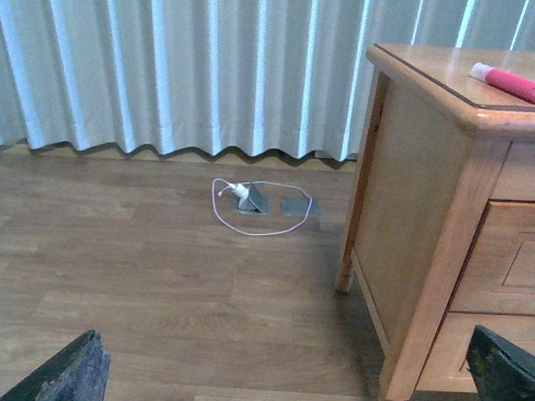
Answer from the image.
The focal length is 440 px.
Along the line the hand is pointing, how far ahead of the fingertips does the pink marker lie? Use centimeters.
34.6 cm

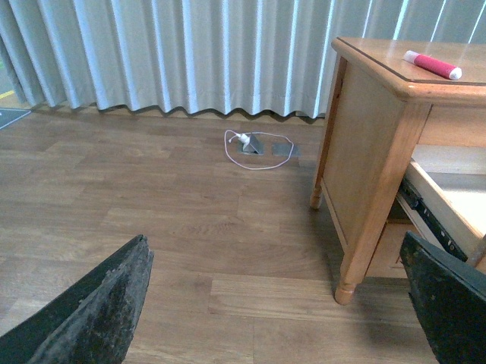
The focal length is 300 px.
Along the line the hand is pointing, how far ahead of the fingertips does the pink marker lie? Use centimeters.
34.7 cm

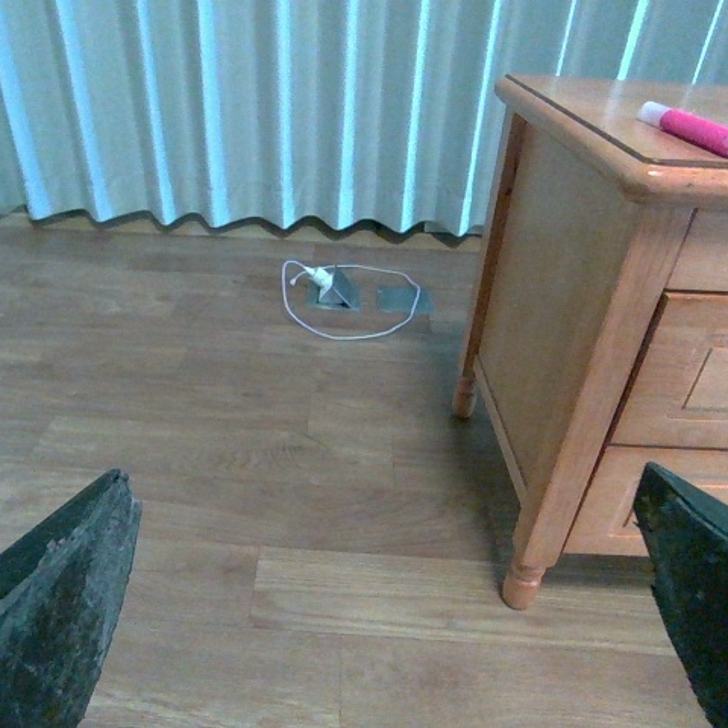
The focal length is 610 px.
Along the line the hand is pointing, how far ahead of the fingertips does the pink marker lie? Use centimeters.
35.0 cm

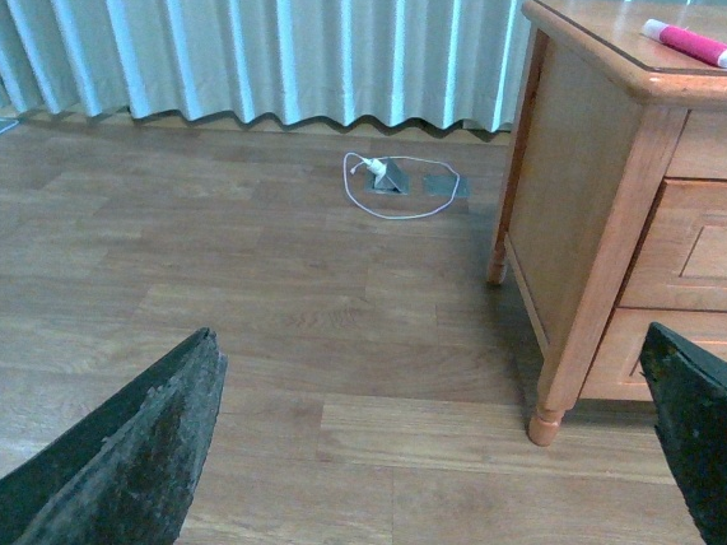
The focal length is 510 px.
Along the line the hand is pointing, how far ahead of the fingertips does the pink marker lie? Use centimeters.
35.1 cm

